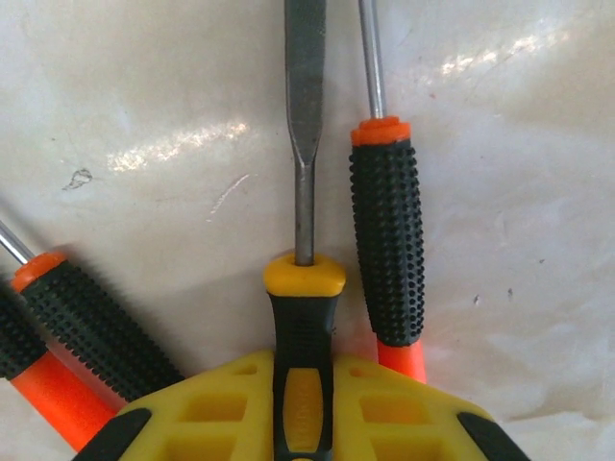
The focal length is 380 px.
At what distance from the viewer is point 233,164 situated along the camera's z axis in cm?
7.9

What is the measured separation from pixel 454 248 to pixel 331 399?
0.138 ft

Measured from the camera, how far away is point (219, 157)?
0.079 metres

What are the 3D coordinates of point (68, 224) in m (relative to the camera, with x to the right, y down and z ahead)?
(-0.052, -0.002, 0.084)

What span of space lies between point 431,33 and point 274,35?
3.0cm

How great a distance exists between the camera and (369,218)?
0.072 metres

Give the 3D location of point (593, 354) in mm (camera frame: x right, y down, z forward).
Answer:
(72, 30, 92)

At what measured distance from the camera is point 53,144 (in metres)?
0.079

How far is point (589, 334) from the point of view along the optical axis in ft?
0.296

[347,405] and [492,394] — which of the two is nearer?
[347,405]

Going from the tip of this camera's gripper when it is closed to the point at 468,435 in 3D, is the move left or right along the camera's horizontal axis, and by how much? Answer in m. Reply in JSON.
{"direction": "right", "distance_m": 0.025}

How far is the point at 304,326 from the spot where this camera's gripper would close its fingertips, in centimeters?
2.1

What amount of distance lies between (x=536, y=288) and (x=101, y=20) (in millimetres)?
108

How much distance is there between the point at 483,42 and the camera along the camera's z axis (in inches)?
2.79

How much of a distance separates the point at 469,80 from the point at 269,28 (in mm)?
40

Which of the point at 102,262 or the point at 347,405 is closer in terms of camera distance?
the point at 347,405

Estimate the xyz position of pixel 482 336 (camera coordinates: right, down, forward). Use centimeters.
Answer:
(4.4, 2.5, 9.1)

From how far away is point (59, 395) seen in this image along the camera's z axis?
8.8 centimetres

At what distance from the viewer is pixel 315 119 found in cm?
7.2

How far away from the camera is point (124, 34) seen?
72 millimetres

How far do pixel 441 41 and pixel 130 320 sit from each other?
8.9 centimetres

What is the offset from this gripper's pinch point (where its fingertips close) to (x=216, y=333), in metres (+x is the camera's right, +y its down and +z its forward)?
(-0.021, -0.010, -0.001)

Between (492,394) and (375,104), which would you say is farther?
(492,394)
